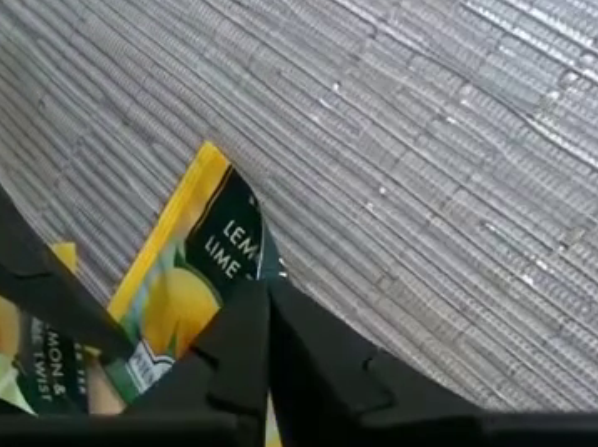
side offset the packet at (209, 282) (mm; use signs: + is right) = -14
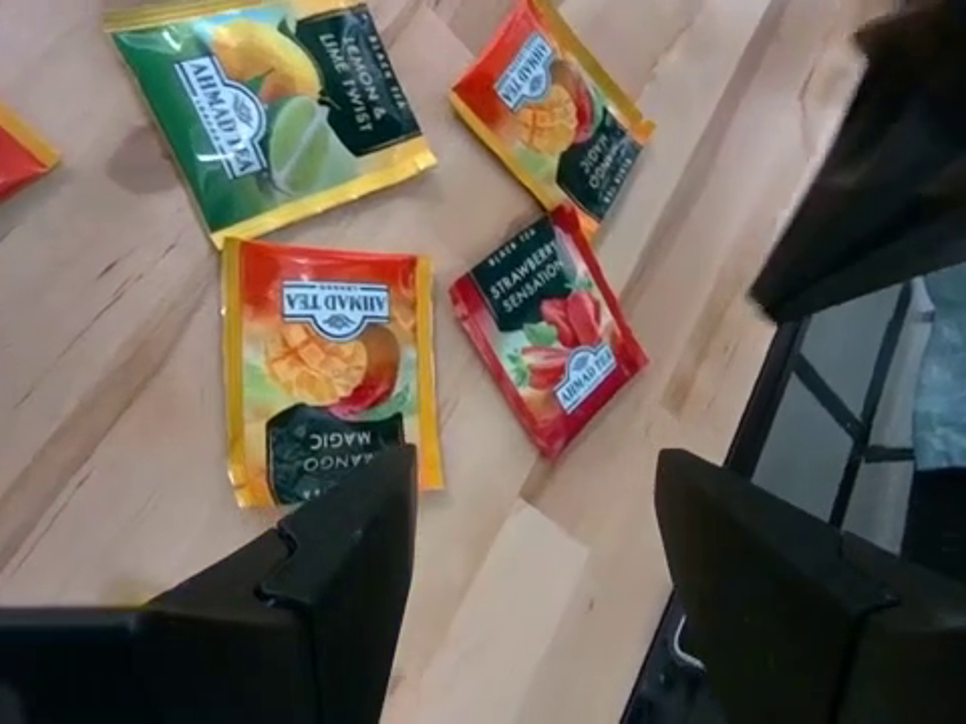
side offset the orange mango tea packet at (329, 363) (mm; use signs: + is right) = -59
